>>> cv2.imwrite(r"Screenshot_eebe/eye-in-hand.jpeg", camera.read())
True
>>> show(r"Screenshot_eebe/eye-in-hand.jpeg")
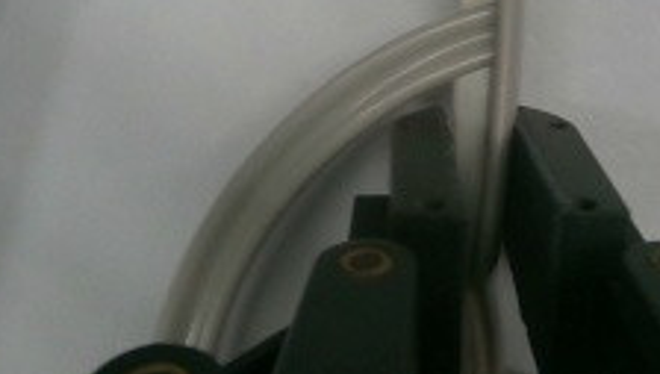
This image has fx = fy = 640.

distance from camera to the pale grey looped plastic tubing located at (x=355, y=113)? 8.9 cm
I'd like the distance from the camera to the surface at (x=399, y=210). 7.2 cm
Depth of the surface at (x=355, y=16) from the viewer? 11.2 cm
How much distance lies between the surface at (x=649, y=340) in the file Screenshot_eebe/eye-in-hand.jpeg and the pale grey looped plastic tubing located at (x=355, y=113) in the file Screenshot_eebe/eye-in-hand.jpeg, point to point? 4.8 cm
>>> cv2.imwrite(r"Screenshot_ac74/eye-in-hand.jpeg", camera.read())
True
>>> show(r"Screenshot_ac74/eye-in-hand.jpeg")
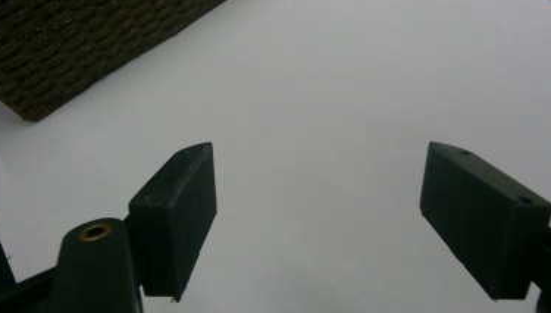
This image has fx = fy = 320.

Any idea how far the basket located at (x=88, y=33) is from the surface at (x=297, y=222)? 30.0 cm
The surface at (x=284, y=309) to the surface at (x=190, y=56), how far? 28.9 cm
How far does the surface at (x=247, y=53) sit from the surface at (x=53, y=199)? 22.9 cm
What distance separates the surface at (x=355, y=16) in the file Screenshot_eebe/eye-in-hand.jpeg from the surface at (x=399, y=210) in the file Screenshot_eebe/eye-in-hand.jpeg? 5.2 cm
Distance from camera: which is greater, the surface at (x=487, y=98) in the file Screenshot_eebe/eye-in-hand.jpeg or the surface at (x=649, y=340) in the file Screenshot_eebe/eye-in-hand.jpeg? the surface at (x=487, y=98) in the file Screenshot_eebe/eye-in-hand.jpeg
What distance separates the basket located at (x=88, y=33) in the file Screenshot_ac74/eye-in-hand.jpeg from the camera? 34.1 cm
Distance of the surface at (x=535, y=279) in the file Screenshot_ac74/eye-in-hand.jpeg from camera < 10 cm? yes
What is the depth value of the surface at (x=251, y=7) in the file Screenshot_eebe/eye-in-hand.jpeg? 11.5 cm
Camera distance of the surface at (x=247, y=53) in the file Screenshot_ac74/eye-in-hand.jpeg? 34.7 cm
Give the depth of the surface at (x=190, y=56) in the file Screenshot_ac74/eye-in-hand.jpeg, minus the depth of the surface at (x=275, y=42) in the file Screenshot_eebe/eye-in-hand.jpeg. 25.2 cm
